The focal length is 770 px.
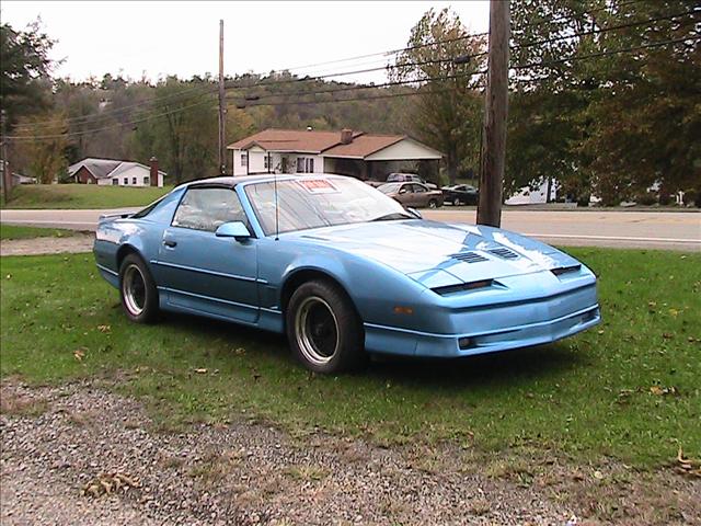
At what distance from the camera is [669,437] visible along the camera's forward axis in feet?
12.4

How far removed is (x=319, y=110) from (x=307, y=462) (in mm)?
45649

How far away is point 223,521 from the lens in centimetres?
342

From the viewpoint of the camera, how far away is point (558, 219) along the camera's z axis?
827 inches

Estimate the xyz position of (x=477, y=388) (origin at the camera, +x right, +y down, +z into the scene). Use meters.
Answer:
(0.78, 0.78, 4.75)

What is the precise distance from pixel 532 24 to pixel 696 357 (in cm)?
3494

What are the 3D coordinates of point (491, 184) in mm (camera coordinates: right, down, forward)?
(1424, -792, 7766)

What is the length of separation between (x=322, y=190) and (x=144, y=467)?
294 centimetres

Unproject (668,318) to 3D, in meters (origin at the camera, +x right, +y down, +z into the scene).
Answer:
(2.59, 0.45, 6.24)

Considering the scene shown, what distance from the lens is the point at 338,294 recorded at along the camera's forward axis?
4.99 metres

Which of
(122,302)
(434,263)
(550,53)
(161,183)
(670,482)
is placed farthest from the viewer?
(161,183)

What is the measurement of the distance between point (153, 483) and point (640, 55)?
20079 millimetres

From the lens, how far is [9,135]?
140ft

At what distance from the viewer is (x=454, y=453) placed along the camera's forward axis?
3.85 meters

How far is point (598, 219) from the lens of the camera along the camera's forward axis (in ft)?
66.6

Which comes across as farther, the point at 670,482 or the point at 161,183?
the point at 161,183

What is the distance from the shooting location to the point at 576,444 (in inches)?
149

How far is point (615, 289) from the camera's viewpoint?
7516 millimetres

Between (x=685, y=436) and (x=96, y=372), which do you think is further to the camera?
(x=96, y=372)

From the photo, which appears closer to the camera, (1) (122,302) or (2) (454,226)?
(2) (454,226)

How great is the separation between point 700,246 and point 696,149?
283 inches

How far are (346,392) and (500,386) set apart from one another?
37.7 inches

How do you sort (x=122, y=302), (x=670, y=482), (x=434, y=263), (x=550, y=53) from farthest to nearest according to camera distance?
1. (x=550, y=53)
2. (x=122, y=302)
3. (x=434, y=263)
4. (x=670, y=482)
